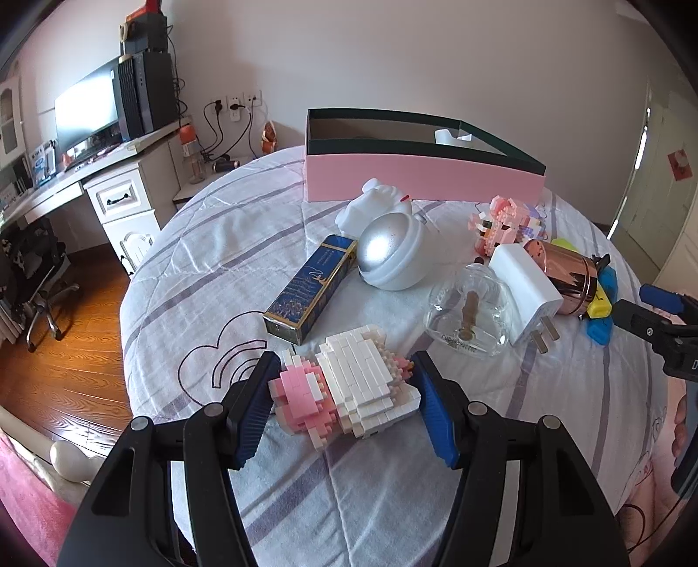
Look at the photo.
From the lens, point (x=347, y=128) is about 39.3 cm away.
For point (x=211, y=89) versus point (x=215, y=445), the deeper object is point (x=211, y=89).
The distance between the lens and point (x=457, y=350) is 12.8 cm.
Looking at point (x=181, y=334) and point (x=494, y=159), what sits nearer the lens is point (x=181, y=334).
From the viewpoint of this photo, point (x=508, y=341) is 13.0 cm away.
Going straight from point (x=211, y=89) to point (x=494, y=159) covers 131.4 cm.
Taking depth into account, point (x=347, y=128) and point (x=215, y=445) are 45.7 cm apart.
